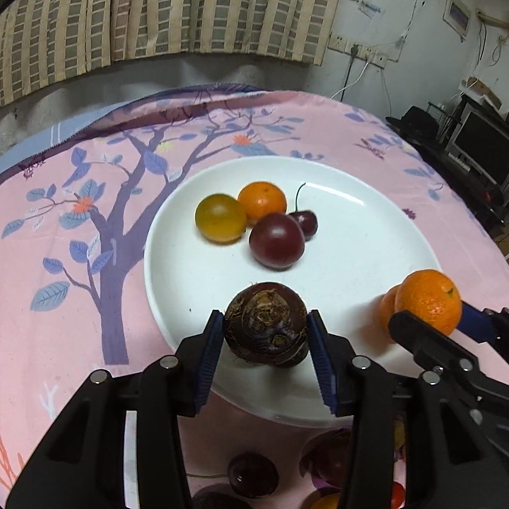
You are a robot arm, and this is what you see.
Once the image is turned upside down by a half-turn rotation, is the mandarin at pixel (429, 300) on the left or right of the yellow tomato at pixel (221, 217)? Format: JSON Answer: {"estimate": "left"}
A person stands in front of the camera, facing it. Which of their hands, left or right, is farther from the mandarin at pixel (429, 300)? Format: JSON Answer: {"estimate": "right"}
If two balls were rolled at equal speed straight from the camera, one to the yellow tomato at pixel (221, 217) and one to the mandarin at pixel (429, 300), which object would be hit later, the yellow tomato at pixel (221, 217) or the mandarin at pixel (429, 300)? Format: JSON Answer: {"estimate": "the yellow tomato"}
If the camera fired its flash, would the mandarin at pixel (429, 300) catch more of that light than the yellow tomato at pixel (221, 217)? Format: JSON Answer: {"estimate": "yes"}
Ranking the objects by how close they appear to the image's bottom edge, closest first, does the mandarin at pixel (429, 300) rank above the yellow tomato at pixel (221, 217)? Format: JSON Answer: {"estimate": "yes"}
